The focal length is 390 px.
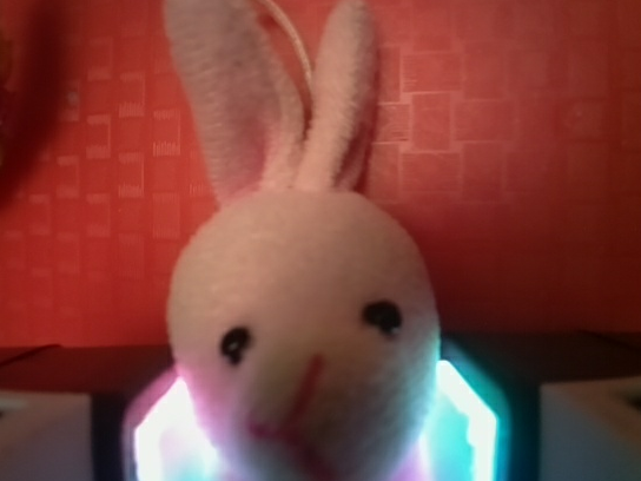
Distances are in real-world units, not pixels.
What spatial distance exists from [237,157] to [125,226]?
0.110 feet

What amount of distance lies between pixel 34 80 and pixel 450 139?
0.090 metres

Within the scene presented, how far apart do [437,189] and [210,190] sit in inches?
1.64

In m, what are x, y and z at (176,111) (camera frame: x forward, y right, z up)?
(0.074, -0.028, 0.025)

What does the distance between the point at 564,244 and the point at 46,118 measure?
10.6cm

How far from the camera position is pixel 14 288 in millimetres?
85

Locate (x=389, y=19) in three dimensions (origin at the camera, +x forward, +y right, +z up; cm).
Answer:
(6.5, 1.2, 3.8)

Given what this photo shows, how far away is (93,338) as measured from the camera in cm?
8.2

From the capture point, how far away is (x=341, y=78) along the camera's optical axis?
0.060 metres

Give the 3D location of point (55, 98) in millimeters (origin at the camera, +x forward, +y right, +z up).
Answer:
(79, -58, 31)

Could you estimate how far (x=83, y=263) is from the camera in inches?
3.18

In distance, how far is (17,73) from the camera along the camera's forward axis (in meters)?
0.081

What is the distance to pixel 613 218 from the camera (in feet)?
0.201

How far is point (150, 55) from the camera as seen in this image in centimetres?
7.4

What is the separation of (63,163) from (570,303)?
0.103 meters

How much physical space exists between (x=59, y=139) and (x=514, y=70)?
91 mm

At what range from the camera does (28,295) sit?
0.278ft

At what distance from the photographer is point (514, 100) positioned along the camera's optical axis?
2.47 inches
